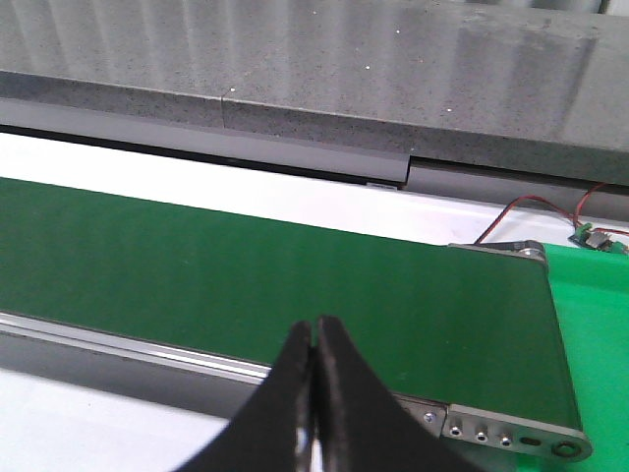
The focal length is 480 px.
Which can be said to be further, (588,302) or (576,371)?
(588,302)

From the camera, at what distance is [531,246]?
409 millimetres

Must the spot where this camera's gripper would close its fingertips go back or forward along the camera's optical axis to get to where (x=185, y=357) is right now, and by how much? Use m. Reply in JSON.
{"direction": "forward", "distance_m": 0.205}

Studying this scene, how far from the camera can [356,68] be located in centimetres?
66.3

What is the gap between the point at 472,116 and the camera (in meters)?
0.55

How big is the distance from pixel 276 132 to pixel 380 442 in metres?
0.53

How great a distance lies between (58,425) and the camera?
34.8cm

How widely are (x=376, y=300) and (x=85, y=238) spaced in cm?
24.5

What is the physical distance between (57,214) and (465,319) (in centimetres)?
35.1

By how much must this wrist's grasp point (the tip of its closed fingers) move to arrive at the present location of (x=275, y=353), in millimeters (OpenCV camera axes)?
(-26, 53, 202)

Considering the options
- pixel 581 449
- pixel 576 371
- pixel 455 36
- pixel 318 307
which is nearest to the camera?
pixel 581 449

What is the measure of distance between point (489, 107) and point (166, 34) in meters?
0.49

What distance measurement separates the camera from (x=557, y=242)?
52.2cm

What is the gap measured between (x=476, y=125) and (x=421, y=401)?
34.2cm

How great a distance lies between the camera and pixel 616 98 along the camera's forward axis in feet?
1.99

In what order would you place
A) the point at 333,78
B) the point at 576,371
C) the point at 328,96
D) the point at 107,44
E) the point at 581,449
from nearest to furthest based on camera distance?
1. the point at 581,449
2. the point at 576,371
3. the point at 328,96
4. the point at 333,78
5. the point at 107,44

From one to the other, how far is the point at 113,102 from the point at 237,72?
0.525ft

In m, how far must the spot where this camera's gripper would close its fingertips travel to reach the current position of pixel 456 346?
0.23

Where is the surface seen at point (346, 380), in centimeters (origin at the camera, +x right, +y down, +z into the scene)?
(0.6, 2.7, 8.4)

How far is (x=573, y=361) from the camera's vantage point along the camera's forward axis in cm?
39.6

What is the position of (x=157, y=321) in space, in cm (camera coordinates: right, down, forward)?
(-10.6, 6.7, 33.7)

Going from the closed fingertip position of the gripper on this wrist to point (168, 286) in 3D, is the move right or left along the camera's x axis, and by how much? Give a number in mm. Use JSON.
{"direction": "left", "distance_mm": 110}

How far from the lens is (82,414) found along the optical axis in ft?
1.17

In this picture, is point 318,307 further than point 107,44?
No

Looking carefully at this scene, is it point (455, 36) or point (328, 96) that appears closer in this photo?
point (328, 96)

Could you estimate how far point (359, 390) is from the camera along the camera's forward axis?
3.17 inches

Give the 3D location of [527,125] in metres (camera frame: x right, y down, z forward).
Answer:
(0.238, -0.109, 0.537)
